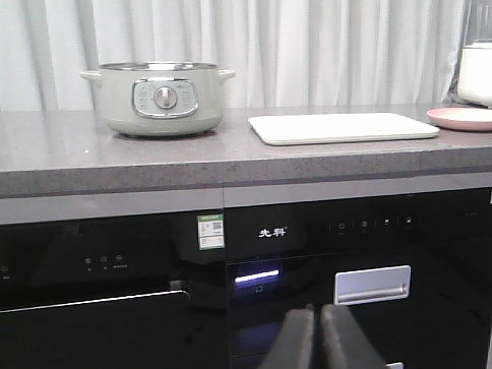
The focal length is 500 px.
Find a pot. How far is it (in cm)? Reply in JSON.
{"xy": [147, 99], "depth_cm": 94.7}
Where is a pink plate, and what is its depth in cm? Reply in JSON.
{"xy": [480, 123], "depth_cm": 108.3}
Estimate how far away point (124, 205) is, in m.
0.84
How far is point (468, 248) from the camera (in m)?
1.06
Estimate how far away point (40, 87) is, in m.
1.34
